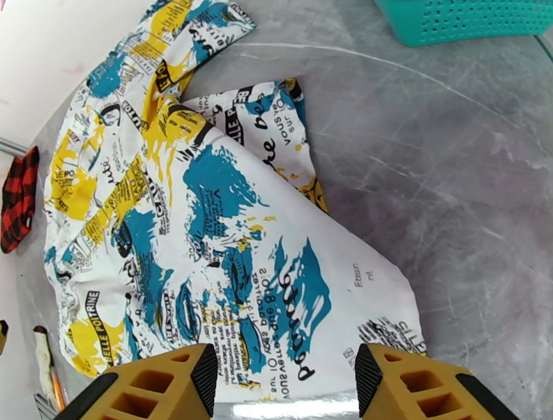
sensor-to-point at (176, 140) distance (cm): 26
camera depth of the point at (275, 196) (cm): 20
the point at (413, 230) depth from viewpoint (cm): 20
